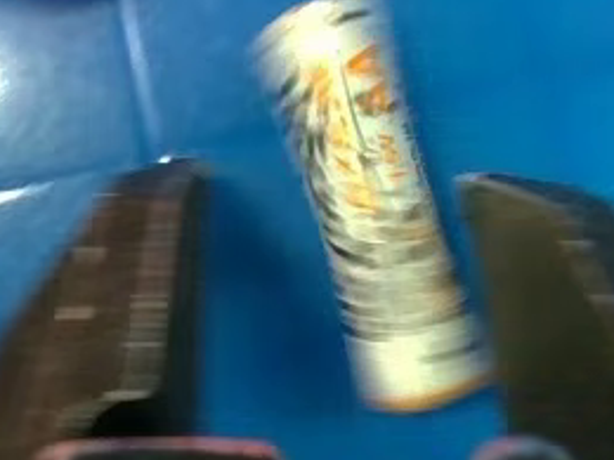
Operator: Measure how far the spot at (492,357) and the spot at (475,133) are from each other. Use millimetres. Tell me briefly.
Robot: Measured point to point, the spot at (492,357) and the spot at (475,133) are 28 mm apart.
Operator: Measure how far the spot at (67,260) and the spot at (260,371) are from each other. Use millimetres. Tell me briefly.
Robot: Measured point to point, the spot at (67,260) and the spot at (260,371) are 28 mm apart.
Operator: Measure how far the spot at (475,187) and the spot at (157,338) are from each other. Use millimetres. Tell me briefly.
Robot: Measured point to point, the spot at (475,187) and the spot at (157,338) are 50 mm apart.
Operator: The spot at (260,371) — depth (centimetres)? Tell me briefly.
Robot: The distance from the camera to the spot at (260,371) is 11 cm.
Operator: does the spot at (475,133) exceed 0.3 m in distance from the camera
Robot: no
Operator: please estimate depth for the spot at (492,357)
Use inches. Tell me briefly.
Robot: The z-distance from the camera to the spot at (492,357) is 4 in.
